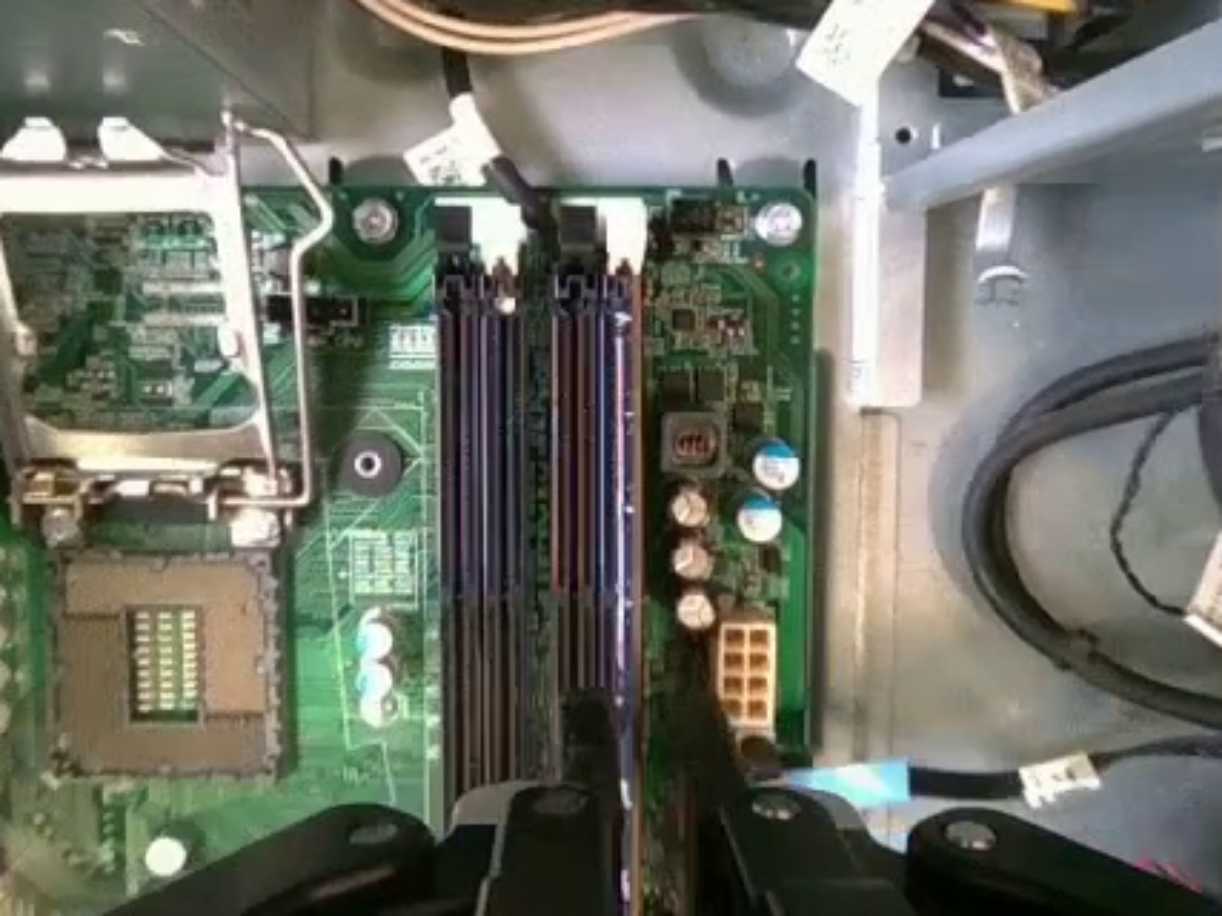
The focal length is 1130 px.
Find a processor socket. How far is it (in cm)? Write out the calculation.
Position in the image: (164, 642)
Opposite edges: (55, 664), (279, 664)
Size in pixels = 279 - 55 = 224 px
Real size: about 4.1 cm
Distance from the camera = focal length * real size / size in pixels = 1130 * 4.1 / 224 = 20.7 cm
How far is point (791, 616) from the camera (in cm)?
20.7
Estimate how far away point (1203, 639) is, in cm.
22.1
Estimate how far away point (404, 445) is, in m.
0.205
